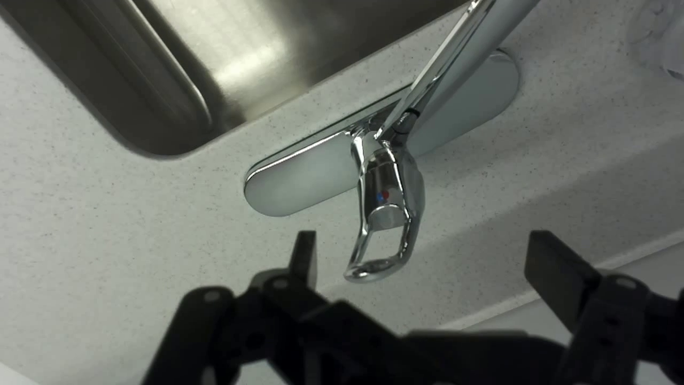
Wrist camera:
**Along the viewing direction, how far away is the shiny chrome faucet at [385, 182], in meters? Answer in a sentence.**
Seen from the camera, the shiny chrome faucet at [385, 182] lies at a depth of 0.263 meters.

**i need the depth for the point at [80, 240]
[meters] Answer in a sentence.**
The camera is separated from the point at [80, 240] by 0.372 meters.

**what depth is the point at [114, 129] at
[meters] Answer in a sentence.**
The point at [114, 129] lies at roughly 0.326 meters from the camera.

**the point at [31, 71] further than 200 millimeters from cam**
Yes

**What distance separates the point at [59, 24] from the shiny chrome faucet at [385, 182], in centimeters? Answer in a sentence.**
The actual distance between the point at [59, 24] and the shiny chrome faucet at [385, 182] is close to 30.8 centimeters.

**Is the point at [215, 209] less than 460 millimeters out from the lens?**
Yes

